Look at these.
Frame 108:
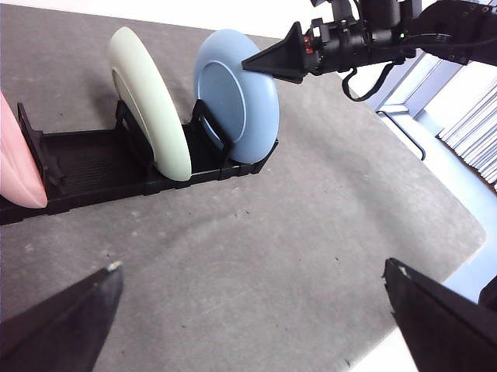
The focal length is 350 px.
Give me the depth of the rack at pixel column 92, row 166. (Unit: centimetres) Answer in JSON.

{"result_cm": 48.0}

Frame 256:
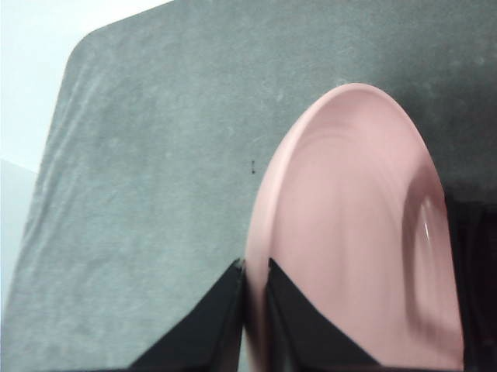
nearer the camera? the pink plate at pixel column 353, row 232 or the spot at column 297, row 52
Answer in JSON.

{"result": "pink plate at pixel column 353, row 232"}

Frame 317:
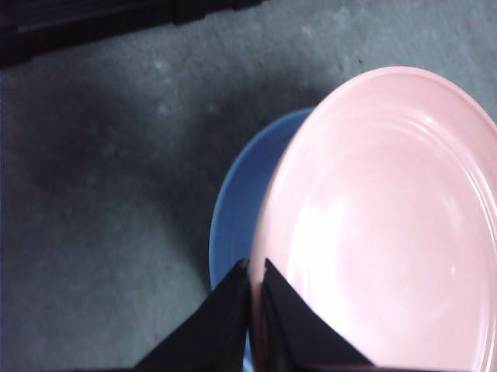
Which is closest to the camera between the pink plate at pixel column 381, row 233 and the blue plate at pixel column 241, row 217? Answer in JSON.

{"result": "pink plate"}

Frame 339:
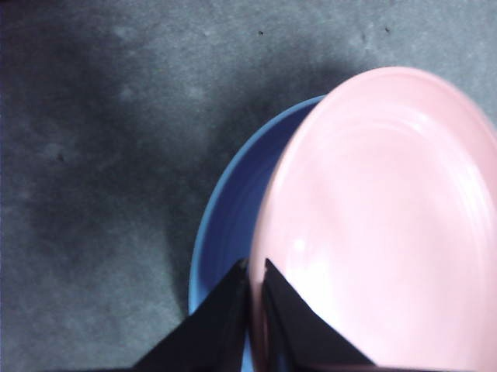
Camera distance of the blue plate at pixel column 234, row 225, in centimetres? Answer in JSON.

{"result_cm": 16.0}

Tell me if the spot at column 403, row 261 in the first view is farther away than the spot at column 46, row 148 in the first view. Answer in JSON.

{"result": true}

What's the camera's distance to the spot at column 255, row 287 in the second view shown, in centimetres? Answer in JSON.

{"result_cm": 10.5}

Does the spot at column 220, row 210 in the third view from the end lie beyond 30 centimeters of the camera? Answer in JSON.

{"result": true}

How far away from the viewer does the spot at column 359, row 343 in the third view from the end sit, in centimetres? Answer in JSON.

{"result_cm": 19.7}

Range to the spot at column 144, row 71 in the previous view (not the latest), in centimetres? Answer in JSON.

{"result_cm": 24.0}

